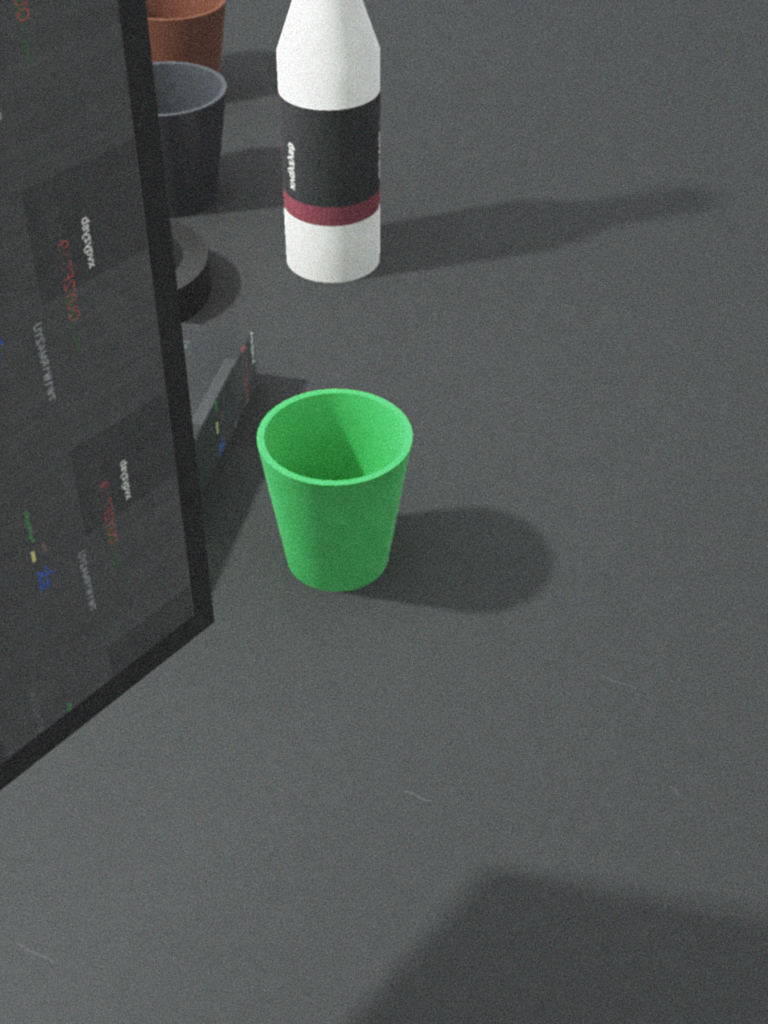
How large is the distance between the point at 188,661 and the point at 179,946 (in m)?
0.144

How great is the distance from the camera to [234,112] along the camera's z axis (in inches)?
41.06

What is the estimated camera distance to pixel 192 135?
0.878 meters

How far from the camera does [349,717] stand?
595 mm

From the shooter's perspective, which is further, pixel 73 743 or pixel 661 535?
pixel 661 535

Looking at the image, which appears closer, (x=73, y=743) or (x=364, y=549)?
(x=73, y=743)

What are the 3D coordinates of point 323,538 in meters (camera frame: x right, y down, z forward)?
(-0.028, 0.012, 0.623)

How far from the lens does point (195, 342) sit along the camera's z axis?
74.5 centimetres

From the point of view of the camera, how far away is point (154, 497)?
0.415 meters

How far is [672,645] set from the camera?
628mm

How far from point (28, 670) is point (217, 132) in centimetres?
57.6

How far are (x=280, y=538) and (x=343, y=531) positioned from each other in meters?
0.070

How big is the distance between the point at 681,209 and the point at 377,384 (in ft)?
0.953

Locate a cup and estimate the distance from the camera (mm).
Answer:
(342,513), 610 mm

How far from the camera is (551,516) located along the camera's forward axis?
69.4 cm

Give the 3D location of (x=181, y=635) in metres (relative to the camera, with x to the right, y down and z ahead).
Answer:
(-0.068, 0.042, 0.459)

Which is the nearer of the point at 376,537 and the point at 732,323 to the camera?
the point at 376,537

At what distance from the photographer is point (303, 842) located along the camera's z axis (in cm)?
54.6
